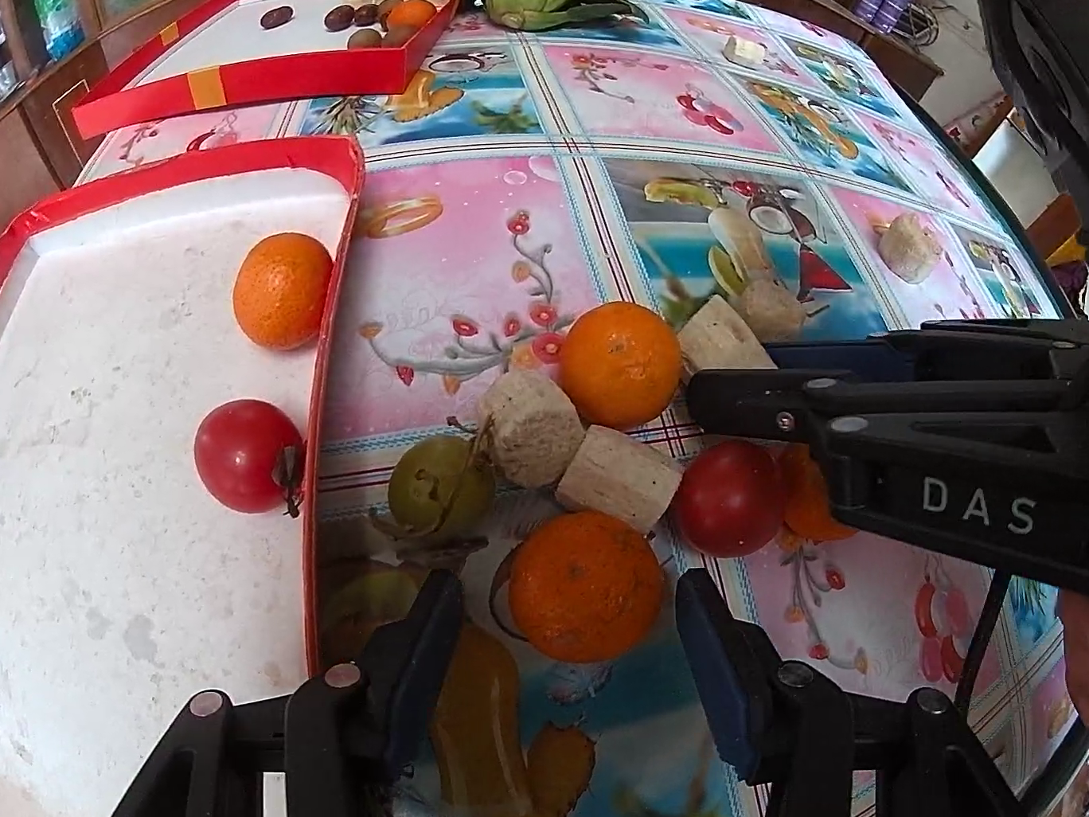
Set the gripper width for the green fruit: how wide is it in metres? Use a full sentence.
The real-world width of the green fruit is close to 0.026 m.
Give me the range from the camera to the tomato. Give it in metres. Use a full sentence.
The tomato appears at a camera distance of 0.120 m.
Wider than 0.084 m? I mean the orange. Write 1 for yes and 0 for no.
0
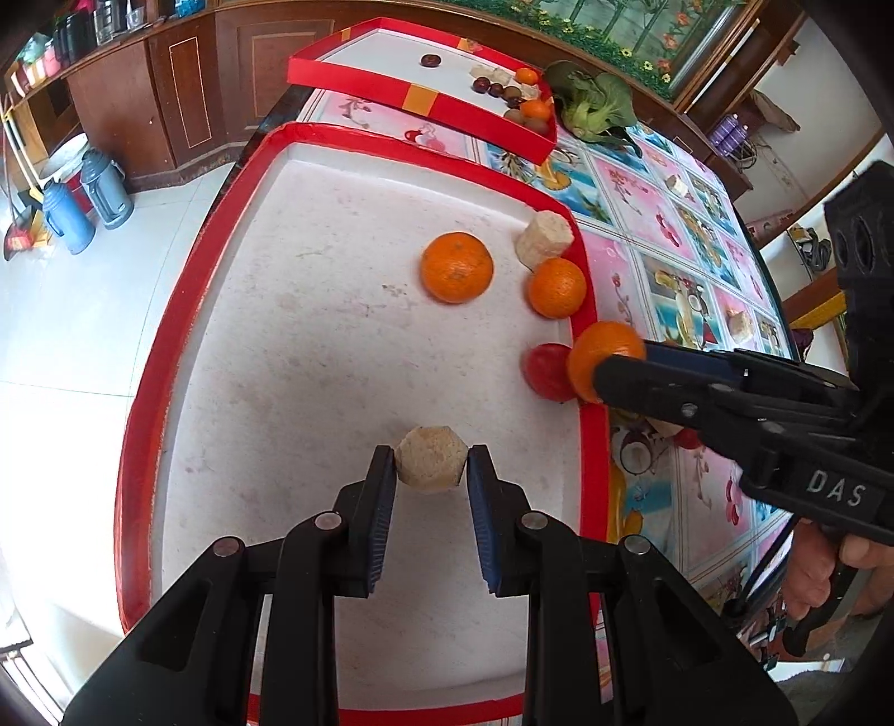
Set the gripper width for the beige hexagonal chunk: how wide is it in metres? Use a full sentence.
The real-world width of the beige hexagonal chunk is close to 0.025 m.
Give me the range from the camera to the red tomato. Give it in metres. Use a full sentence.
The red tomato appears at a camera distance of 0.163 m.
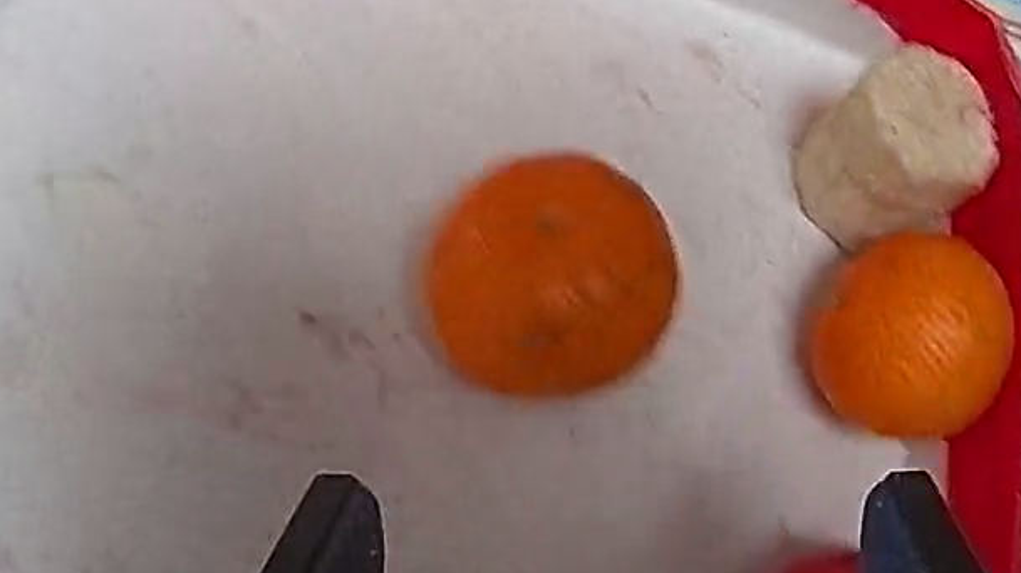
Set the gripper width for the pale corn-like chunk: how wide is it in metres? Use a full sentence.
The real-world width of the pale corn-like chunk is close to 0.040 m.
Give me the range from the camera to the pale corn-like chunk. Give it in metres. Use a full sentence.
The pale corn-like chunk appears at a camera distance of 0.168 m.
